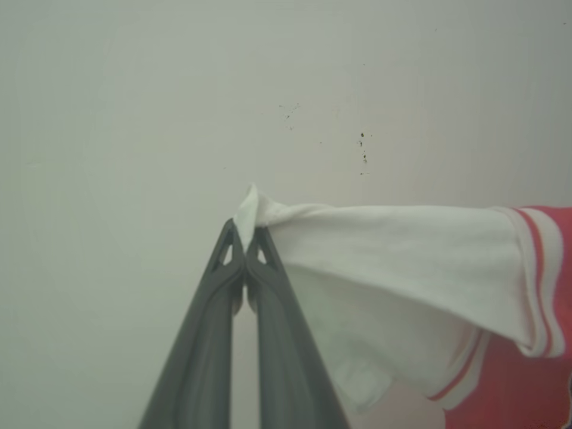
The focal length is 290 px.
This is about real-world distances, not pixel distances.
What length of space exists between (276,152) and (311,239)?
0.27 meters

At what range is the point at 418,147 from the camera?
0.37m

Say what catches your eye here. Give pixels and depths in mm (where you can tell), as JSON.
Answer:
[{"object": "garment", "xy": [398, 255]}, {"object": "pale wall", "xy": [53, 149], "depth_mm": 331}]

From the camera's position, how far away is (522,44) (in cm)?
43.6

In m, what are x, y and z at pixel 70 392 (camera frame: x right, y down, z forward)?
(-0.252, 0.211, 0.311)

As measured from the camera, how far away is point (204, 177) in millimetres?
349

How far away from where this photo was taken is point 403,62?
418 mm

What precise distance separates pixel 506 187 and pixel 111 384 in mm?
521

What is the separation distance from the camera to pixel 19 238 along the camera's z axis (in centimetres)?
29.5

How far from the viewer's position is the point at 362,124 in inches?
15.39

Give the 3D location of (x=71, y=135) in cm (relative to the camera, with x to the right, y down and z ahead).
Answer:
(-27.6, -10.2, 33.8)

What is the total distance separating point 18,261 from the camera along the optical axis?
0.29 m

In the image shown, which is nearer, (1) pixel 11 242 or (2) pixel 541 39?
(1) pixel 11 242

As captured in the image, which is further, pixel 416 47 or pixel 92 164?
pixel 416 47

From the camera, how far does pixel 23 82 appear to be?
32.5 centimetres

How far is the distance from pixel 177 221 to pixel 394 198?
0.830 ft

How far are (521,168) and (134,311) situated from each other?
19.20 inches
